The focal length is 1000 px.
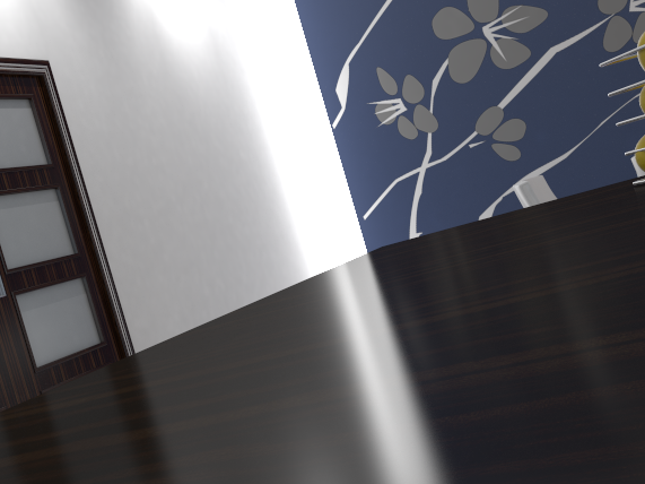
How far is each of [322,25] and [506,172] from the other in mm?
1743

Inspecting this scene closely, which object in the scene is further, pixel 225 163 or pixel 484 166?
pixel 484 166

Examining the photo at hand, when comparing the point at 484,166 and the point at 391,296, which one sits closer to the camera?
the point at 391,296

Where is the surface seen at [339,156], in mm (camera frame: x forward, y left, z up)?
(7601, -124, 642)

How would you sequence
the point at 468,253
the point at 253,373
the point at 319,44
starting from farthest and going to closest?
1. the point at 319,44
2. the point at 468,253
3. the point at 253,373

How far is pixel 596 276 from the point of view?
1.61 feet

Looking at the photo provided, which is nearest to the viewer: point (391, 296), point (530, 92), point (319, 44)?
point (391, 296)

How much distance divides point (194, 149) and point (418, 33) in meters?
2.07

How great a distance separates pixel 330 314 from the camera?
2.21 ft

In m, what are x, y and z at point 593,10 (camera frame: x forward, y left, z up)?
(6.86, -1.79, 1.53)

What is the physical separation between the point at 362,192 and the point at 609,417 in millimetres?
7351

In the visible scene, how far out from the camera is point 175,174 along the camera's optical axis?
584 cm

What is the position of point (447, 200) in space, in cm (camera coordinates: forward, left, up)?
(736, -90, 30)

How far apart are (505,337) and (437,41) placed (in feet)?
23.1

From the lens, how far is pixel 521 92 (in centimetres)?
709

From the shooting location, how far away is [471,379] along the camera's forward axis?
328mm

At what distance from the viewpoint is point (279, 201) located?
7.12 metres

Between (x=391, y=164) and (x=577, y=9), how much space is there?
165cm

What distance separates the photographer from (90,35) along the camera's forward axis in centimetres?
538

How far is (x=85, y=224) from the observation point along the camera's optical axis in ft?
16.0

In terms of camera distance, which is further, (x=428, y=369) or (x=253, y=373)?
(x=253, y=373)

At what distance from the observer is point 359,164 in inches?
297

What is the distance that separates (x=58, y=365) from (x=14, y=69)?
4.64 ft
